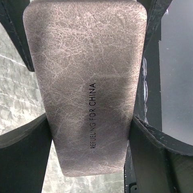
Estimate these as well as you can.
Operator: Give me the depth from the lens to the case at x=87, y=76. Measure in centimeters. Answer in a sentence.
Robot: The depth of the case at x=87, y=76 is 10 cm.
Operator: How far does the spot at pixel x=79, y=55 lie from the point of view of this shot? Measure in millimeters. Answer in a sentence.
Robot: Looking through the camera, the spot at pixel x=79, y=55 is about 90 mm away.
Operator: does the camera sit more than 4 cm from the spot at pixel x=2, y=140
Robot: Yes.
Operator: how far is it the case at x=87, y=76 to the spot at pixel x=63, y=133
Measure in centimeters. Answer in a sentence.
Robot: Taking depth into account, the case at x=87, y=76 and the spot at pixel x=63, y=133 are 5 cm apart.
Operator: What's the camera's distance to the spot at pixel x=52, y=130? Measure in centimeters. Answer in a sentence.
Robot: Looking through the camera, the spot at pixel x=52, y=130 is about 12 cm away.
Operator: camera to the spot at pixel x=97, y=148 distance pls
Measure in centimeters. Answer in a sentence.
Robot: Relative to the camera, the spot at pixel x=97, y=148 sits at a depth of 14 cm.
